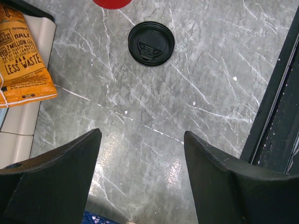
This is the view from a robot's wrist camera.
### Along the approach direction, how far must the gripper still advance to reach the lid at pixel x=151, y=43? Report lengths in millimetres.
263 millimetres.

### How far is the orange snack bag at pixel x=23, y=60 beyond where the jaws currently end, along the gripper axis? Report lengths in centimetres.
18.7 centimetres.

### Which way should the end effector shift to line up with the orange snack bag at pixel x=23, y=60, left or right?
Left.

